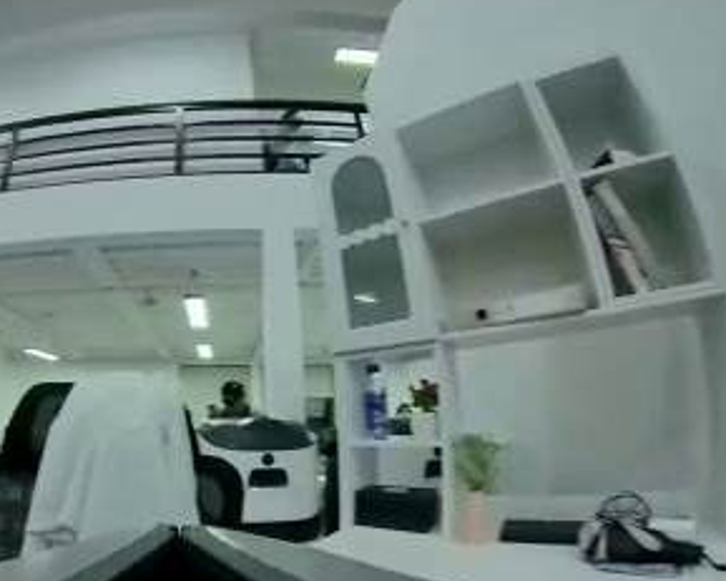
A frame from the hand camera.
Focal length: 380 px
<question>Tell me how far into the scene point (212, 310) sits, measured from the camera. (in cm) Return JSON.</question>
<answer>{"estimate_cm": 430.3}</answer>
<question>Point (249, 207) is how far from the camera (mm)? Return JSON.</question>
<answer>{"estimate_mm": 2538}</answer>
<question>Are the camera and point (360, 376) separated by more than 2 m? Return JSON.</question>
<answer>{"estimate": false}</answer>
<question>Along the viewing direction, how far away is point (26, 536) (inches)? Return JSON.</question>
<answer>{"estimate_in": 13.3}</answer>
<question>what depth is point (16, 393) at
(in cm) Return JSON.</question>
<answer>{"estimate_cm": 364.2}</answer>
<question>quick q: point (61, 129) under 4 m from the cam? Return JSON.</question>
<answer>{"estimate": true}</answer>
